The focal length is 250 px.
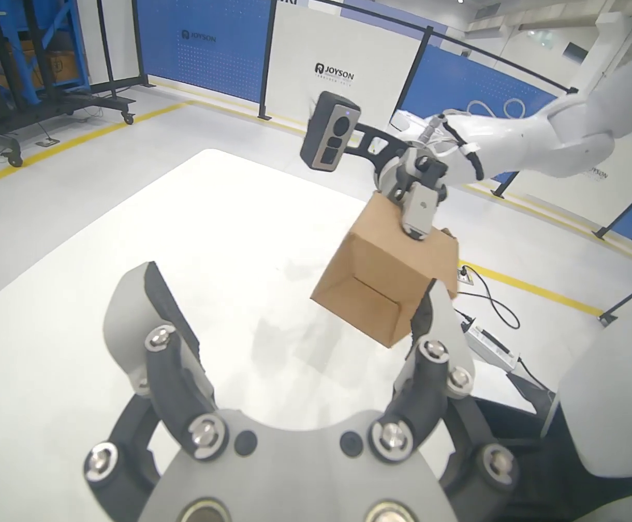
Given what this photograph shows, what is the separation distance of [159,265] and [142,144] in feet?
6.667

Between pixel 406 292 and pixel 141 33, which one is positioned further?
pixel 141 33

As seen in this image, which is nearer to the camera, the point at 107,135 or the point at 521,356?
the point at 521,356

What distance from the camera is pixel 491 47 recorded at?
11.107 ft

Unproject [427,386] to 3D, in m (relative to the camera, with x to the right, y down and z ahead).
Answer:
(0.033, 0.036, 0.071)

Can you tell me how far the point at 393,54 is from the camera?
230.1 centimetres

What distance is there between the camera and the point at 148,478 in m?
0.059

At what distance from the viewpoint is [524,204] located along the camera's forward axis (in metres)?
2.978

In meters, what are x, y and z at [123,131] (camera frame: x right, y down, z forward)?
(-1.556, -1.052, 1.870)

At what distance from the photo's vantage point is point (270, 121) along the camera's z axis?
2.910 meters

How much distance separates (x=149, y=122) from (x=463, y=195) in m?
3.163

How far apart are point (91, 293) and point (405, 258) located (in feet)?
1.188

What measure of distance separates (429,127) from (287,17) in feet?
9.599

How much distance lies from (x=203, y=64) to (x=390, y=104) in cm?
208.2

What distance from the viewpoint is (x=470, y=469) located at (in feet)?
0.206

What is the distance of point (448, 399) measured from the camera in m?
0.078

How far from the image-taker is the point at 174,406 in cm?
5.8

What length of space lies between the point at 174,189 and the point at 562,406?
0.757 metres

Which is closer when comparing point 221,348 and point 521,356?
point 221,348

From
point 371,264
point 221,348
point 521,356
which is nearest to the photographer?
point 371,264

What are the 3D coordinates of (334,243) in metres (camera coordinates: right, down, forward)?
(0.037, -0.035, 0.508)

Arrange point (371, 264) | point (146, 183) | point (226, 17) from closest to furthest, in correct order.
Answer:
point (371, 264) < point (146, 183) < point (226, 17)

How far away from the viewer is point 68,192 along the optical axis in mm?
1221
